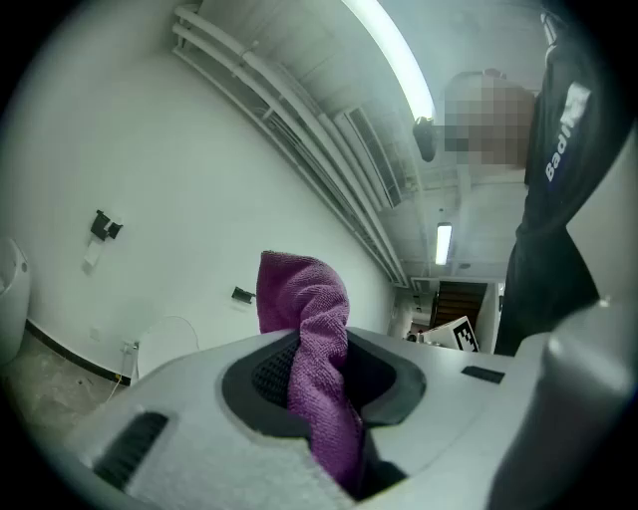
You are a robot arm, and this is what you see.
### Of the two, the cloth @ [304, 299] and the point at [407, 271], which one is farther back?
The point at [407, 271]

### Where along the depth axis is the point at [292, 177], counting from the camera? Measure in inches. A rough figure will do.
~62in

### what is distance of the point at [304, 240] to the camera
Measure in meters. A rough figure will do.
~1.70m

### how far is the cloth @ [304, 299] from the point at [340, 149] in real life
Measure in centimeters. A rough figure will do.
~165cm

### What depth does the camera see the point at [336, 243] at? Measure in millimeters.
~2141mm

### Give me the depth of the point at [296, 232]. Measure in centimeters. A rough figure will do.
~162cm

